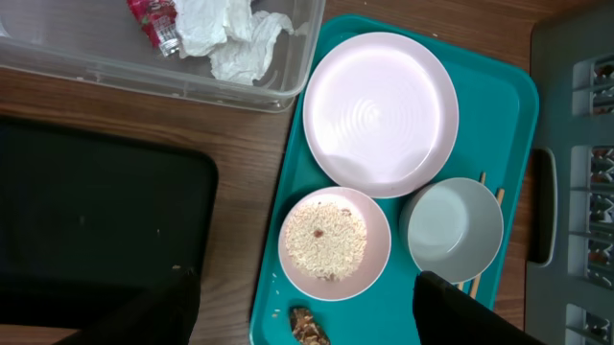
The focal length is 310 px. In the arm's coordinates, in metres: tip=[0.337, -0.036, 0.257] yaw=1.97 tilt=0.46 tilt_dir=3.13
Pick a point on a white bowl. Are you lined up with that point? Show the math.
White bowl: pixel (451, 224)
Going straight down, the gripper lands at: (262, 194)
Offset right in the picture ≈ 0.235 m
Offset up in the picture ≈ -0.040 m
Picture right, in the arm's axes = (cos(yaw), sin(yaw)) = (cos(1.97), sin(1.97)) = (-0.389, 0.921)
Picture up, in the arm's axes = (-sin(yaw), cos(yaw)) = (-0.921, -0.389)
Move = offset right × picture right + offset up × picture up = 0.235 × (-0.389, 0.921) + (-0.040) × (-0.921, -0.389) = (-0.055, 0.232) m
Goal = tip + move = (0.337, -0.036) + (-0.055, 0.232) = (0.282, 0.196) m
Distance to move = √((-0.055)² + 0.232²) = 0.238 m
Lined up (within 0.02 m)? 0.238 ≥ 0.02, so no
